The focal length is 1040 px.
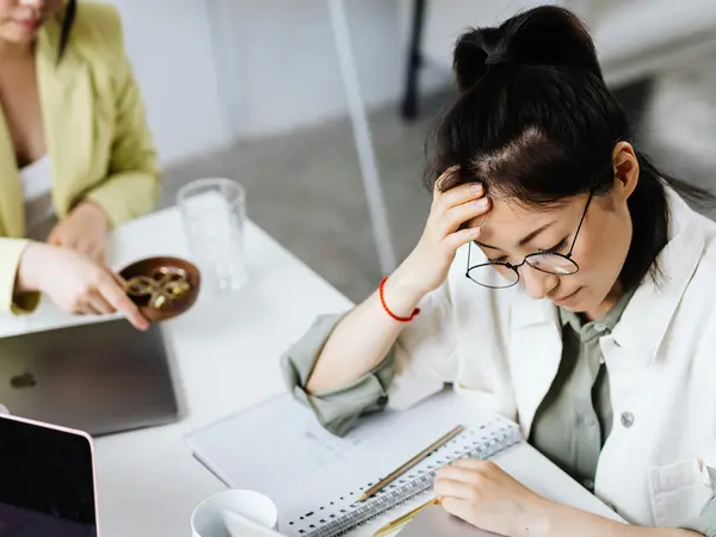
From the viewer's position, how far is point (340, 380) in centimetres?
123

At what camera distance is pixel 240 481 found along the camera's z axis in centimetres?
112

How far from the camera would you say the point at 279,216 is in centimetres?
312

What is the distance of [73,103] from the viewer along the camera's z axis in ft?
5.74

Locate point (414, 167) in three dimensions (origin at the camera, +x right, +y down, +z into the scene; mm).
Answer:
(177, -316, 3272)

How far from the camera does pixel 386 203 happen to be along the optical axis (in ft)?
10.2

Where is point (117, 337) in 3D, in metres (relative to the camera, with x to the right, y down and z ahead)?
(-0.32, 0.09, 1.37)

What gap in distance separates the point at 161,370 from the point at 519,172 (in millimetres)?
550

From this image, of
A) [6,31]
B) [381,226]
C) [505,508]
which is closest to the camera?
[505,508]

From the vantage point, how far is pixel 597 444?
47.3 inches

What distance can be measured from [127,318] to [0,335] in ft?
0.56

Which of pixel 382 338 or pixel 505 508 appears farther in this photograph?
pixel 382 338

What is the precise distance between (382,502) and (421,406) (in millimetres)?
191

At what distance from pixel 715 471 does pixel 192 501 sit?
54 centimetres

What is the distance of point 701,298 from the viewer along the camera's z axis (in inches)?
42.9

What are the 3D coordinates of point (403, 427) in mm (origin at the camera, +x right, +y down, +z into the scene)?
(53, 183, 1199)

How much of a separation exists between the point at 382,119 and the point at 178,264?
2237 millimetres

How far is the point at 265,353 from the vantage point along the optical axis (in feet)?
4.41

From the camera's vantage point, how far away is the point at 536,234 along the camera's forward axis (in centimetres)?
103

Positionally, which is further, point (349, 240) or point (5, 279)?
point (349, 240)

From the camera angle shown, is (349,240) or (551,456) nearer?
(551,456)

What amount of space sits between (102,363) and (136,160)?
0.71 metres

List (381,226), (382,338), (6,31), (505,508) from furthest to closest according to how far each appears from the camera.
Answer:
(381,226) → (6,31) → (382,338) → (505,508)
